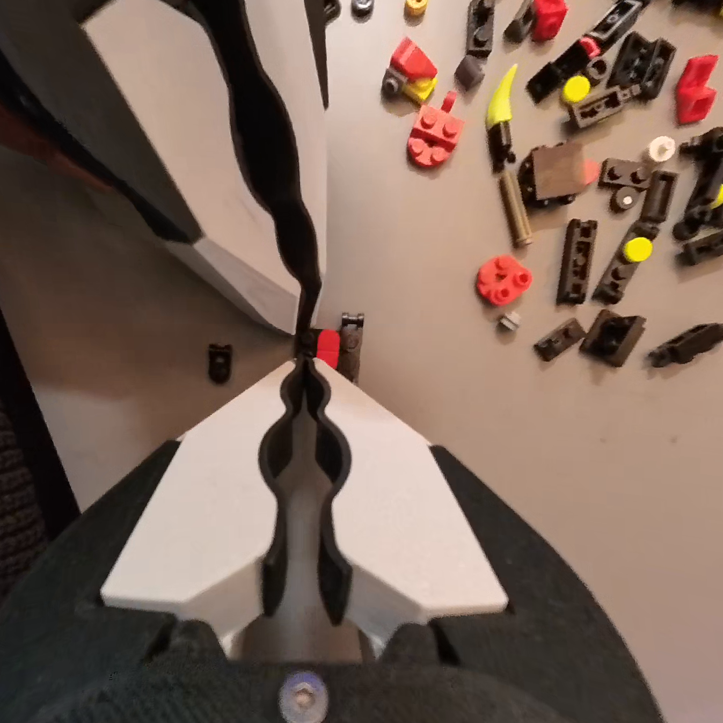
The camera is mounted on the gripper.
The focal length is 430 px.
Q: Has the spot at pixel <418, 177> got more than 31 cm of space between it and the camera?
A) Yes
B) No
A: B) No
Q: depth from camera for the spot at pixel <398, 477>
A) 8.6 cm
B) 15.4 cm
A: A) 8.6 cm
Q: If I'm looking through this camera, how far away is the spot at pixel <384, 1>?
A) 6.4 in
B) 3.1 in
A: A) 6.4 in
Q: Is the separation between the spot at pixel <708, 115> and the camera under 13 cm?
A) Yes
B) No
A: B) No
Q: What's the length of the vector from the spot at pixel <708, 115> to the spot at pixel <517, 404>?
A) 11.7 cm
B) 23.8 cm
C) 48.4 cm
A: A) 11.7 cm
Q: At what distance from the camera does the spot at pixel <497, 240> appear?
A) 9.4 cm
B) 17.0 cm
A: B) 17.0 cm
